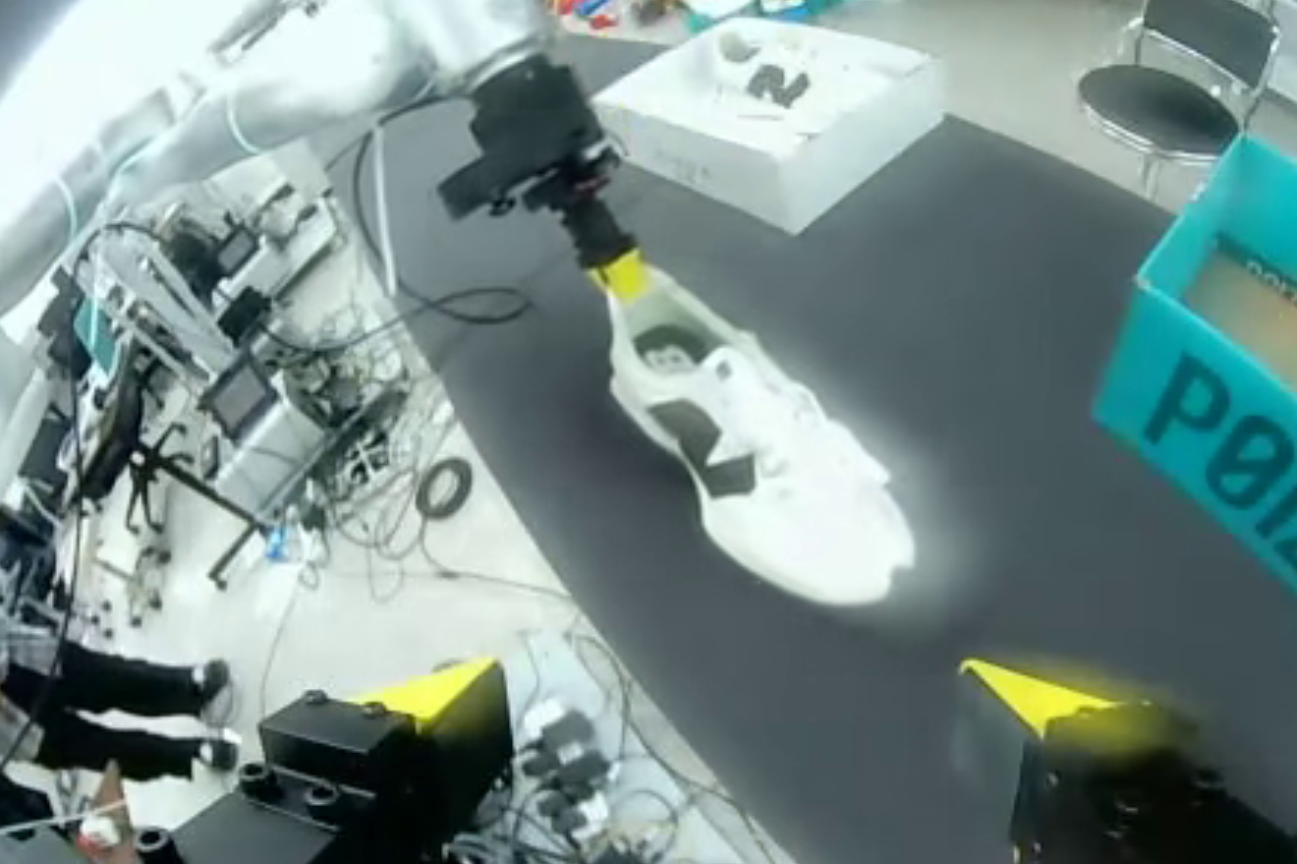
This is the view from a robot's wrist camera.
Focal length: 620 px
Question: If y grows downward from the top of the photo, does the shoe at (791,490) have a smaller y than the white shoebox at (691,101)?
Answer: no

Question: If pixel size alone were used to judge real size, would that method underestimate or overestimate the white shoebox relative to the shoe?
Answer: underestimate

Question: If pixel size alone were used to judge real size, would that method underestimate or overestimate the shoe relative to the white shoebox?
Answer: overestimate

